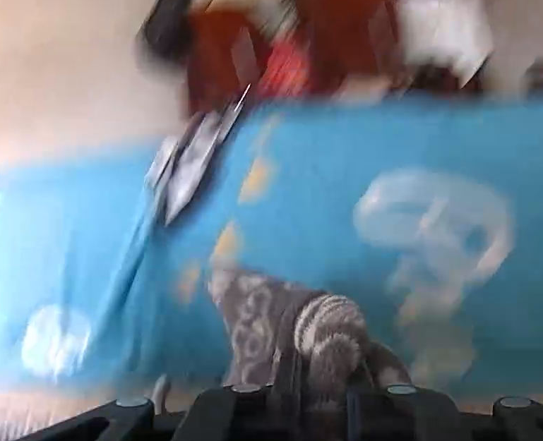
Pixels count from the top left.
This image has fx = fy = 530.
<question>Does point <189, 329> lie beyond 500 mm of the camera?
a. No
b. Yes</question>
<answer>a</answer>
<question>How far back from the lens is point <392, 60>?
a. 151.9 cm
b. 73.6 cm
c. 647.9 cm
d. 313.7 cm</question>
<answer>a</answer>
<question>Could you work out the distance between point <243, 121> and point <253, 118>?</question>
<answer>0.8 cm</answer>
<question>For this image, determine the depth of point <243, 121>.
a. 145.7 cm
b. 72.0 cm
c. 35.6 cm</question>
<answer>c</answer>
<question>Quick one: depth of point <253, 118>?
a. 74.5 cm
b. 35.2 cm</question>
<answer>b</answer>
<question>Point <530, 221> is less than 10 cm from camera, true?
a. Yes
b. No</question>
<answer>b</answer>
